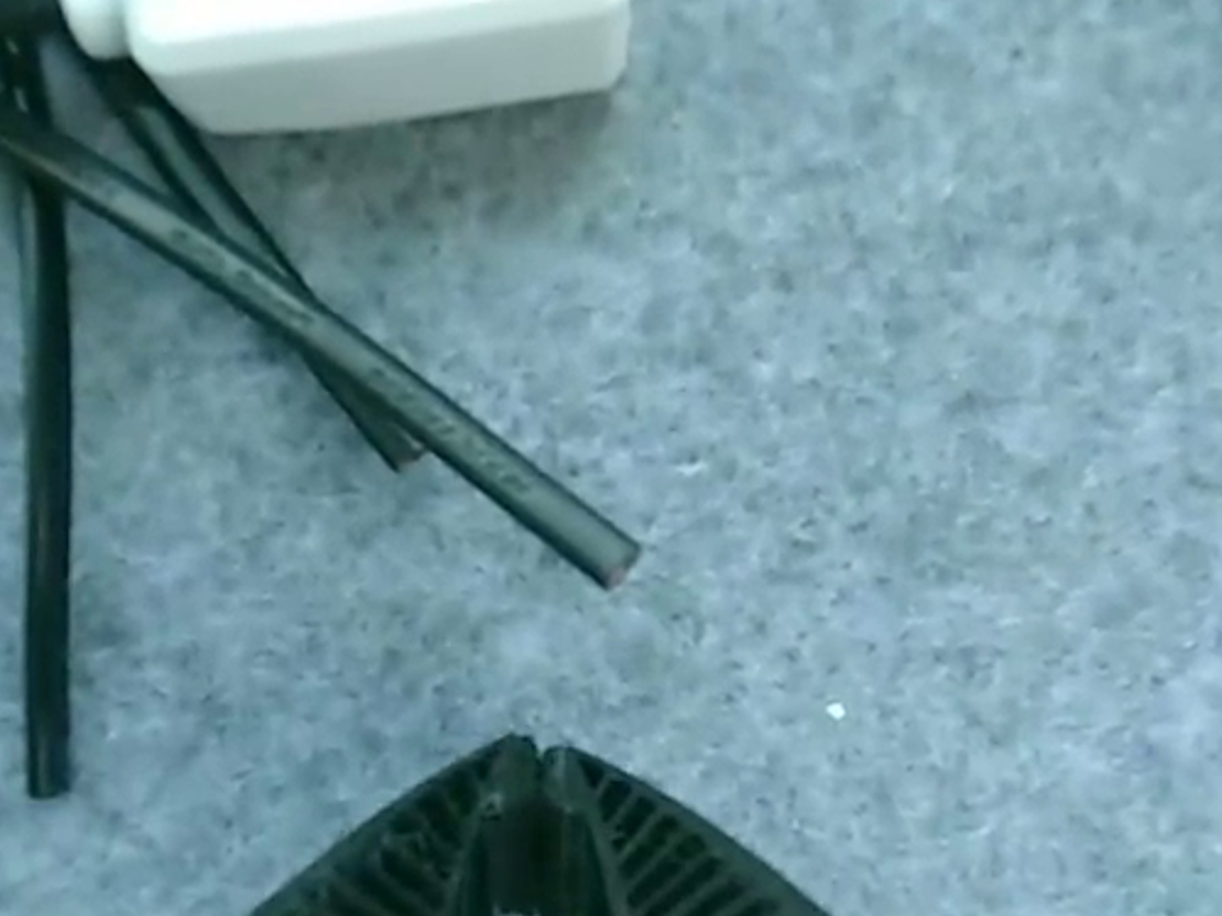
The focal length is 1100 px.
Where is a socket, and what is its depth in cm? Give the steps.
Position in the image: (378, 30)
Endpoints: (82, 47), (628, 47)
Size in the image = 628 − 82 = 546 px
True size ≈ 5.7 cm
Depth = focal length × true size ÷ size in the image = 1100 × 5.7 ÷ 546 = 11.5 cm
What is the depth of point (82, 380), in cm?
12.6
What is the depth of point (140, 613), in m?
0.13
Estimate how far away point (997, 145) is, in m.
0.13
